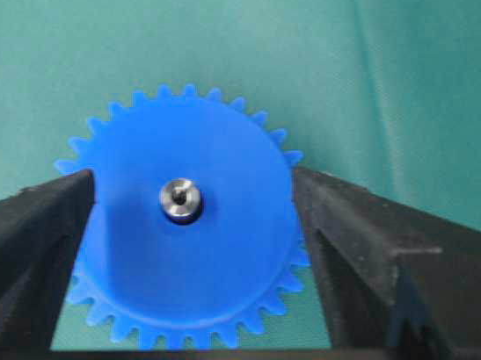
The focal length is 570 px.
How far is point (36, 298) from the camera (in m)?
0.13
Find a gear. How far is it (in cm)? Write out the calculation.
Location: (175, 280)
Edge pixels: (173, 96), (189, 338)
Span in pixels = sqrt((189 - 173)^2 + (338 - 96)^2) = 243 px
Actual span ≈ 7.6 cm
Depth = focal length * actual span / span in pixels = 570 * 7.6 / 243 = 17.8 cm
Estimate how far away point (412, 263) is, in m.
0.09
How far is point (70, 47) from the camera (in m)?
0.22
